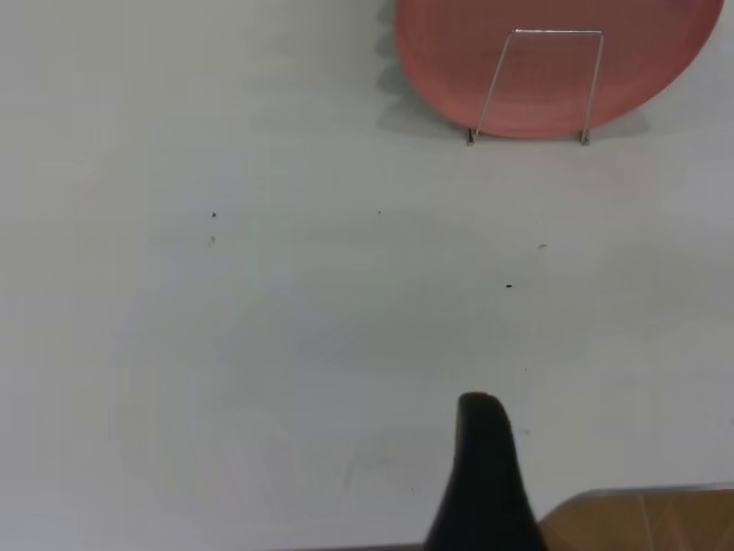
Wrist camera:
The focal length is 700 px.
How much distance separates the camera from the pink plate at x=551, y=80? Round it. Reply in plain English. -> About 0.50 meters from the camera.
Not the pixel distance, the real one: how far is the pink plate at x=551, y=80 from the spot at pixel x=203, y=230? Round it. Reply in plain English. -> Roughly 0.27 meters.
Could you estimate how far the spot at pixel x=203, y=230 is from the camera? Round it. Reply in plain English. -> I'd estimate 0.49 meters.
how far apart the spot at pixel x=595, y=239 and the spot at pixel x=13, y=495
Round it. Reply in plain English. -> Close to 0.40 meters.
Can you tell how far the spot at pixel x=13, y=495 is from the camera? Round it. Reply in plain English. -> The spot at pixel x=13, y=495 sits about 0.42 meters away.
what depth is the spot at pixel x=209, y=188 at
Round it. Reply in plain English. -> Somewhere near 0.51 meters.
